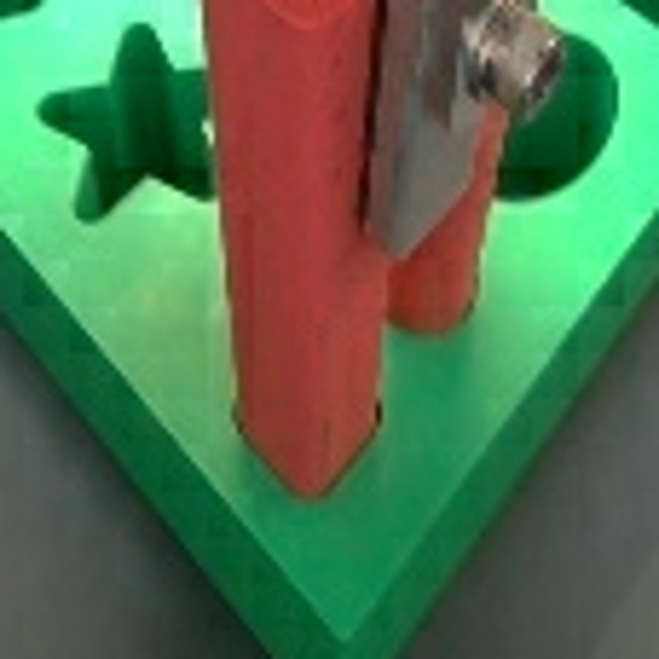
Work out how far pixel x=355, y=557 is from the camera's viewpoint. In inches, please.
7.4in
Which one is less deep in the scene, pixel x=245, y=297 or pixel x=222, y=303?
pixel x=245, y=297
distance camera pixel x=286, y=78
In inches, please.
4.7in
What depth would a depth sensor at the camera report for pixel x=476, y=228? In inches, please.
7.6in
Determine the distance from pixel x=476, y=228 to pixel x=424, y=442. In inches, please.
1.4in
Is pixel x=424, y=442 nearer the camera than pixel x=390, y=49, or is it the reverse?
pixel x=390, y=49
